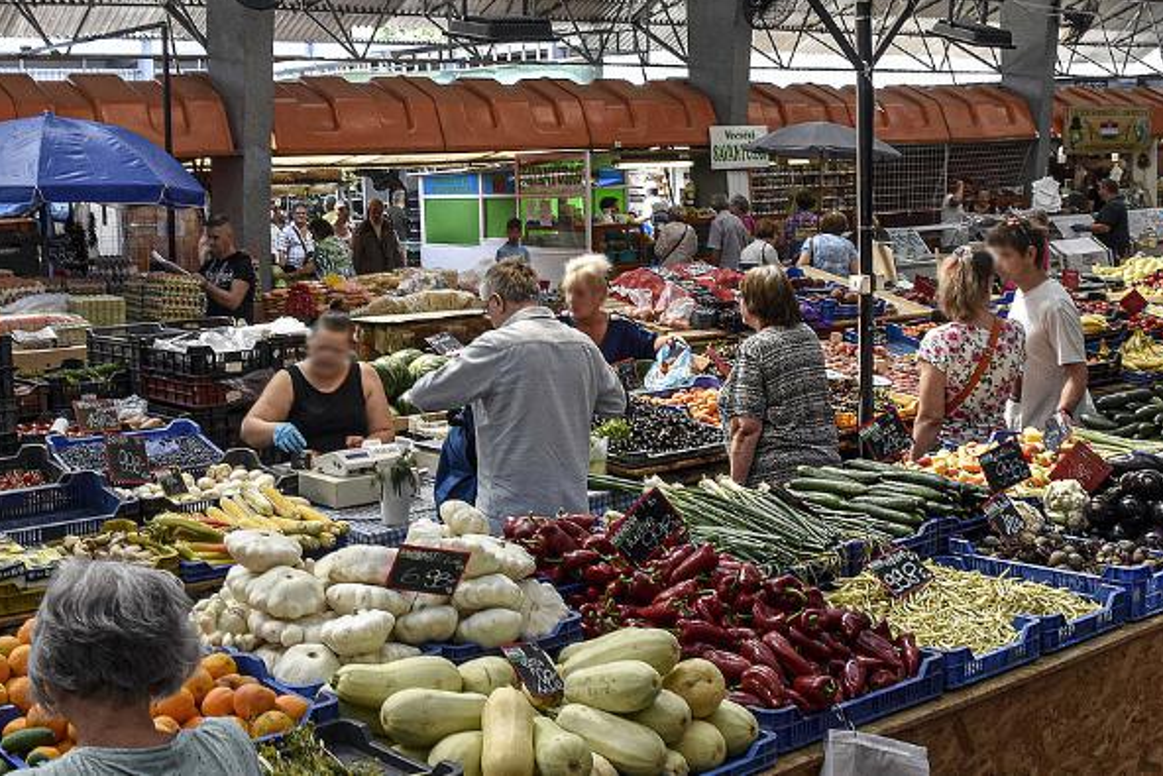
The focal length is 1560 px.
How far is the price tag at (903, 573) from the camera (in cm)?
458.6
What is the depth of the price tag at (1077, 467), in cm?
558.2
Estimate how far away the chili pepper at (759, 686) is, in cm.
385.2
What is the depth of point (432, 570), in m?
3.975
